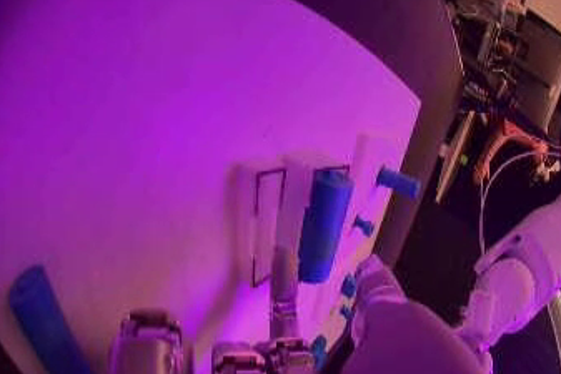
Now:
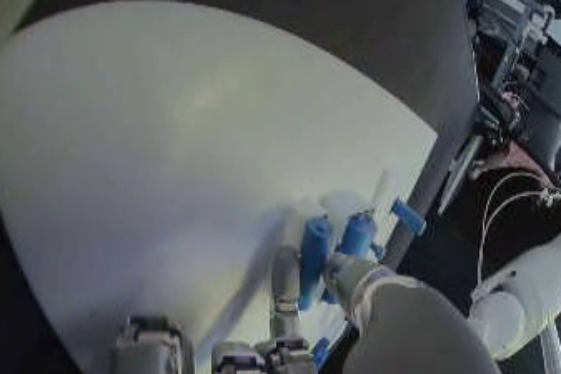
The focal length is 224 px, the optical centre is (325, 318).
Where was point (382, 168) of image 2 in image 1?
[360, 128]
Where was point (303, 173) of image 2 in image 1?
[257, 121]
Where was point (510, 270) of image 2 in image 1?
[514, 235]
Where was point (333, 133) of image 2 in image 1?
[289, 77]
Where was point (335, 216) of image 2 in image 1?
[302, 169]
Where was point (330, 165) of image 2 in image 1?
[291, 115]
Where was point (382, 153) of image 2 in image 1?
[357, 109]
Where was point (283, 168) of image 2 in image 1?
[229, 114]
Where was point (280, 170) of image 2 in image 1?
[225, 115]
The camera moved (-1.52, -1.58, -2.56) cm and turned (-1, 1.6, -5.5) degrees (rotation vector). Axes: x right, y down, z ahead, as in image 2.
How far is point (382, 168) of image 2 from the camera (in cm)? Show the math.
In image 1: (360, 128)
Lens distortion: too large to triangulate
Depth by eye ≈ 18.2 cm
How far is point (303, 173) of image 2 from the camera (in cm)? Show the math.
In image 1: (257, 121)
Lens distortion: too large to triangulate
Depth by eye ≈ 10.9 cm
